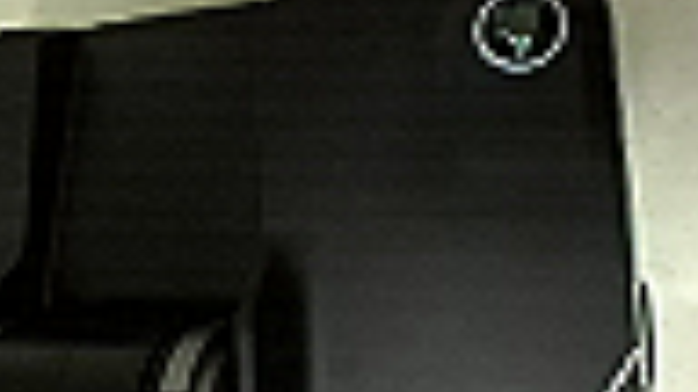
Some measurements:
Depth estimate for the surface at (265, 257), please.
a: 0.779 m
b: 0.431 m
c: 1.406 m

b

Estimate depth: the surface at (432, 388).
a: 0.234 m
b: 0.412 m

b

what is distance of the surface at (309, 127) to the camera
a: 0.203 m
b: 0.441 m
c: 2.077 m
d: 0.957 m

b

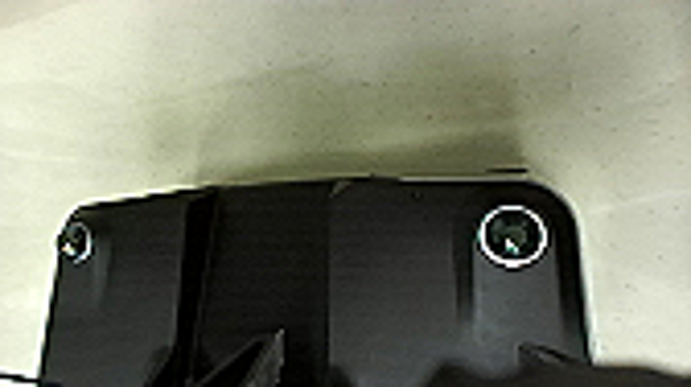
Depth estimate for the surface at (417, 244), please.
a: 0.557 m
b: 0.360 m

b

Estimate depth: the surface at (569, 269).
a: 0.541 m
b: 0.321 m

b

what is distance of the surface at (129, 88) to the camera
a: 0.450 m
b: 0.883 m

b

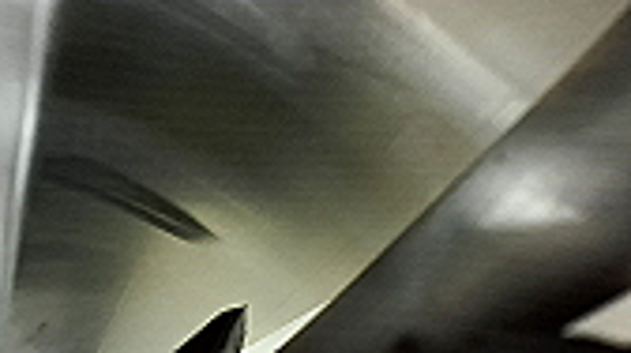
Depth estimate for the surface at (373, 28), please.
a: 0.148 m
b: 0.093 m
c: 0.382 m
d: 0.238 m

a

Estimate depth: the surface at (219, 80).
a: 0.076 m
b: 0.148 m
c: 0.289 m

b

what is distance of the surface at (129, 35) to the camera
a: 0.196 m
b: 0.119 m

b

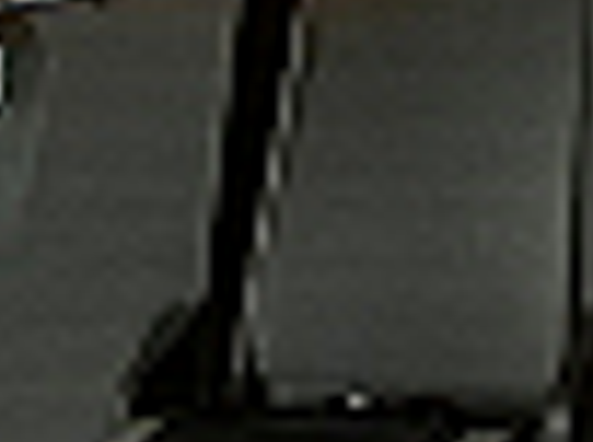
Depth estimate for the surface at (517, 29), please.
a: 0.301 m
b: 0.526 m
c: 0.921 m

b

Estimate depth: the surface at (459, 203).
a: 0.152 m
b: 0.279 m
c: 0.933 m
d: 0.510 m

d

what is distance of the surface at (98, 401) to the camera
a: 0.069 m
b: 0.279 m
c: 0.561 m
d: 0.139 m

c

